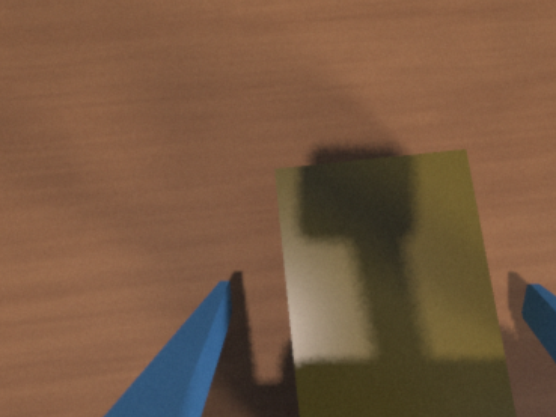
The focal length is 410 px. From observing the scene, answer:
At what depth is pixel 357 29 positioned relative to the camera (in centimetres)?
16.1

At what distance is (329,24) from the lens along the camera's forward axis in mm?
162

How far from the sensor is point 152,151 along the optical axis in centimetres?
15.8

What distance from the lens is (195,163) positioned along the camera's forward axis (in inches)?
6.17

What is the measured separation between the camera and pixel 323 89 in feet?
0.519

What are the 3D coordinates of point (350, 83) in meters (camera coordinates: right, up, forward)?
(0.029, 0.050, 0.158)

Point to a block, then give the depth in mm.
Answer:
[395, 339], 115 mm

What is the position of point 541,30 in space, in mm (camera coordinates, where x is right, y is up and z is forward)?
(108, 73, 157)

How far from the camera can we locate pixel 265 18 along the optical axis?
0.536ft

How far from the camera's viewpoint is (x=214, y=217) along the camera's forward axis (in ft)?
0.504

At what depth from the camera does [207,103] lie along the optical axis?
0.524ft
